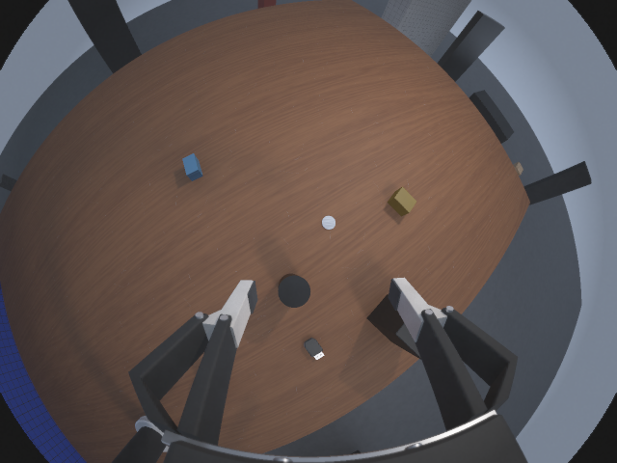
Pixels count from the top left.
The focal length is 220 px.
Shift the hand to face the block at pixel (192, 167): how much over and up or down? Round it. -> Left 8 inches; up 4 inches
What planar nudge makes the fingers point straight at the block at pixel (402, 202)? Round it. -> Right 6 inches; up 1 inch
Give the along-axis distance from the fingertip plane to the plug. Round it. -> About 4 inches
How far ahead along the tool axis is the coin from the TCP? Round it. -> About 8 inches
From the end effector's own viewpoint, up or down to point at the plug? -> Down
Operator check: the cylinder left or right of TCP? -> Left
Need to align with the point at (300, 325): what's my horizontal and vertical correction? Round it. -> Left 1 inch; down 5 inches
